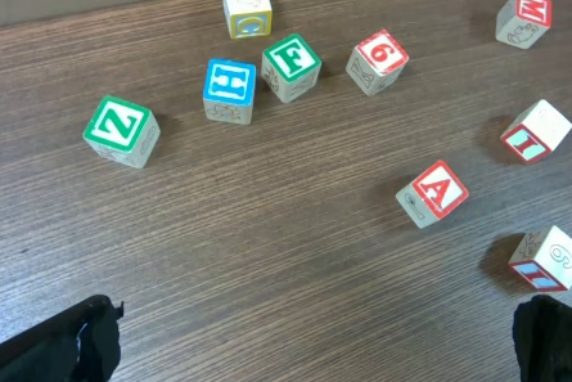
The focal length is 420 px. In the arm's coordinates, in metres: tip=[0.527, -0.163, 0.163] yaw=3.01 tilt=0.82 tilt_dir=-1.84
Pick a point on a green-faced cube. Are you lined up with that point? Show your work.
Green-faced cube: pixel (291, 63)
Going straight down, the gripper lands at: (280, 320)
Gap right in the picture ≈ -0.002 m
Gap up in the picture ≈ 0.161 m
Picture right, in the arm's axes = (cos(yaw), sin(yaw)) = (cos(3.01), sin(3.01)) = (-0.991, 0.131)
Picture up, in the arm's axes = (-sin(yaw), cos(yaw)) = (-0.131, -0.991)
Move = gap right * picture right + gap up * picture up = -0.002 * (-0.991, 0.131) + 0.161 * (-0.131, -0.991) = (-0.019, -0.160) m
Target = tip + move = (0.527, -0.163) + (-0.019, -0.160) = (0.508, -0.323) m
Distance to move = sqrt((-0.019)^2 + (-0.160)^2) = 0.161 m
Lined up (within 0.02 m)? 0.161 >= 0.02, so no
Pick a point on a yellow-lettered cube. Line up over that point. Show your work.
Yellow-lettered cube: pixel (248, 8)
Going straight down, the gripper lands at: (280, 320)
Gap right in the picture ≈ -0.033 m
Gap up in the picture ≈ 0.203 m
Picture right, in the arm's axes = (cos(yaw), sin(yaw)) = (cos(3.01), sin(3.01)) = (-0.991, 0.131)
Picture up, in the arm's axes = (-sin(yaw), cos(yaw)) = (-0.131, -0.991)
Move = gap right * picture right + gap up * picture up = -0.033 * (-0.991, 0.131) + 0.203 * (-0.131, -0.991) = (0.006, -0.205) m
Target = tip + move = (0.527, -0.163) + (0.006, -0.205) = (0.533, -0.368) m
Distance to move = sqrt(0.006^2 + (-0.205)^2) = 0.205 m
Already lined up (within 0.02 m)? 0.205 >= 0.02, so no
